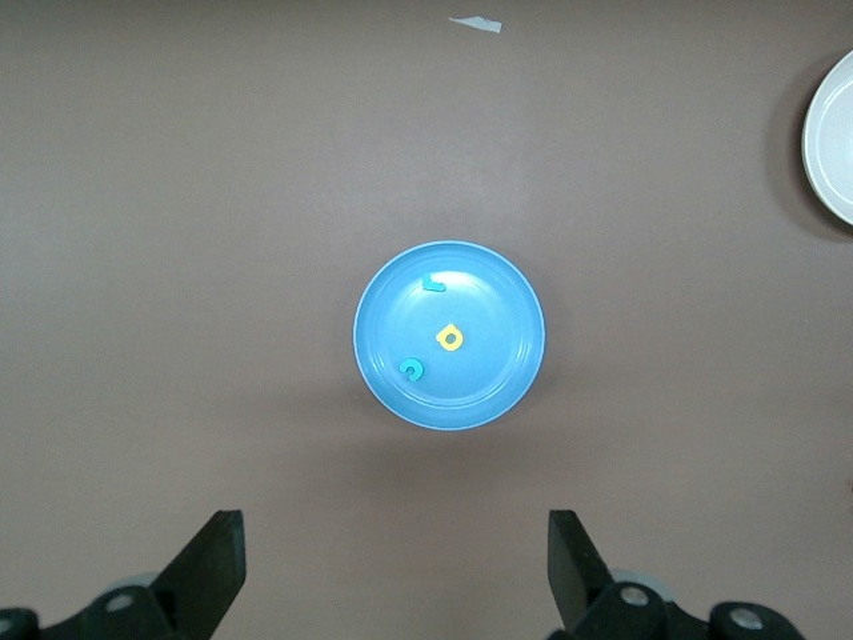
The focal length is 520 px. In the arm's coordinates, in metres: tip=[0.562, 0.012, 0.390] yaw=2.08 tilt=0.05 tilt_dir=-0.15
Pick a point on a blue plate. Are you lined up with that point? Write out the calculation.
Blue plate: at (448, 332)
Spot straight below the gripper: (432, 337)
Offset right in the picture ≈ 0.018 m
Offset up in the picture ≈ 0.005 m
Picture right, in the arm's axes = (cos(yaw), sin(yaw)) = (cos(2.08), sin(2.08)) = (-0.487, 0.873)
Picture up, in the arm's axes = (-sin(yaw), cos(yaw)) = (-0.873, -0.487)
Move = offset right · picture right + offset up · picture up = 0.018 · (-0.487, 0.873) + 0.005 · (-0.873, -0.487) = (-0.013, 0.013) m
New position = tip + move = (0.562, 0.012) + (-0.013, 0.013) = (0.549, 0.025) m
Length of the move = √((-0.013)² + 0.013²) = 0.018 m
Lined up (within 0.02 m)? 0.018 < 0.02, so yes
